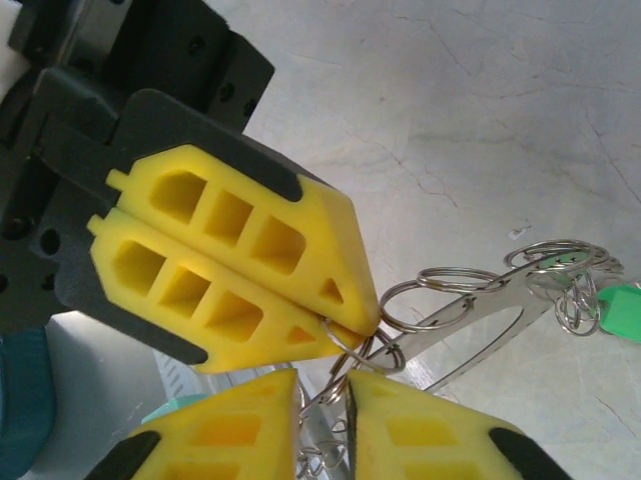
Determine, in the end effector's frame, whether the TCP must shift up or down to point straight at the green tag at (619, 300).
Down.
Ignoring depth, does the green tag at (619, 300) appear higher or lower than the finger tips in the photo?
Higher.
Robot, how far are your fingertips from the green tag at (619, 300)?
14.1 cm.
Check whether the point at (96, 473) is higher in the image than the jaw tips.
No.
